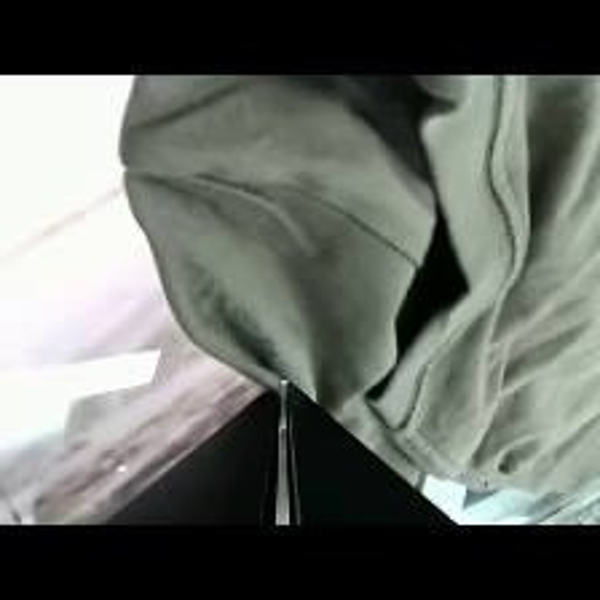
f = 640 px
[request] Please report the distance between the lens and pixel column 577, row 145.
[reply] About 227 millimeters from the camera.
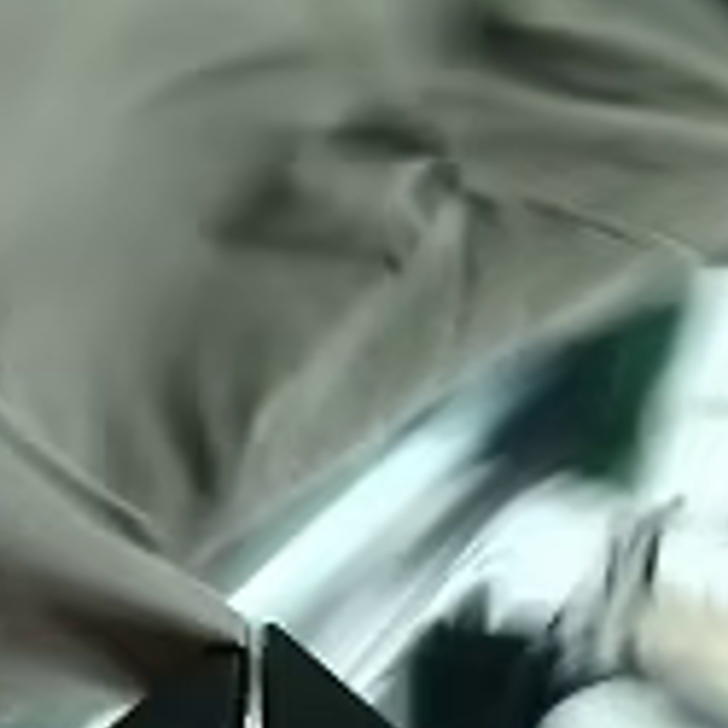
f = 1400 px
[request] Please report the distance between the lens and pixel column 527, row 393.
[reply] About 968 millimeters from the camera.
